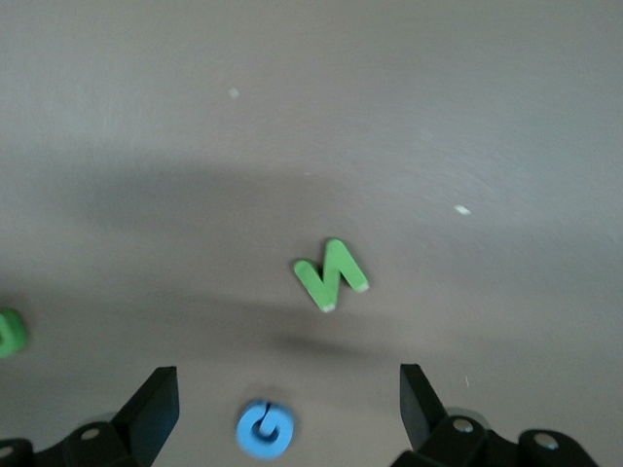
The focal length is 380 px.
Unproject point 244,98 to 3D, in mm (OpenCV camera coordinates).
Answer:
(-35, -70, 193)

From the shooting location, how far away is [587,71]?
0.617ft

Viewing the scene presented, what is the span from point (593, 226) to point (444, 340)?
3.92 inches

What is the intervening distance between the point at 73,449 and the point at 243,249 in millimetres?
120

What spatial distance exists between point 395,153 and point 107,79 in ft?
0.504

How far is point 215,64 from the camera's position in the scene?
191mm

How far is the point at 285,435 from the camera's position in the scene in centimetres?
21.0

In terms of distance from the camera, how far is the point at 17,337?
20.8 centimetres

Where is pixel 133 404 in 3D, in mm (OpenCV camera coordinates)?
(-57, 54, 119)

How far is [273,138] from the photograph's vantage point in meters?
0.195

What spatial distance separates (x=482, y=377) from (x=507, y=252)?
73 millimetres

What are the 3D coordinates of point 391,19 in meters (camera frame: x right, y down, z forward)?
(0.039, -0.107, 0.186)

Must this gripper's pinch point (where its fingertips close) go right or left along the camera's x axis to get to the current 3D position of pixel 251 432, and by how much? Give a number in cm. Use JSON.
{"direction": "left", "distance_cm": 2.4}

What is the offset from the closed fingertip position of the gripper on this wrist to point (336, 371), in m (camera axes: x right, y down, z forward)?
(0.024, 0.017, 0.049)

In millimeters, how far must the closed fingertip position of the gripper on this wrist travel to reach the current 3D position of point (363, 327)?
59

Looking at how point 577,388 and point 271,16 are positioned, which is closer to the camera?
point 271,16

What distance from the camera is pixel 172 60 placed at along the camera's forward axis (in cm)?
19.1

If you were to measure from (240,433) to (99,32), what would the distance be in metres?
0.226

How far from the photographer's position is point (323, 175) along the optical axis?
0.197 metres

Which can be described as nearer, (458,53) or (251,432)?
(458,53)

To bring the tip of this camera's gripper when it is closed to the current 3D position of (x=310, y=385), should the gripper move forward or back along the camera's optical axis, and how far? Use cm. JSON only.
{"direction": "forward", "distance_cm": 5.0}

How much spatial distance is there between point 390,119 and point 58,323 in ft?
0.705

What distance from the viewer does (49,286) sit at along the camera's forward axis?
0.208 meters

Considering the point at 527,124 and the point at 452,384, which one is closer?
the point at 527,124

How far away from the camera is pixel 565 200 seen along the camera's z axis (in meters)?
0.197
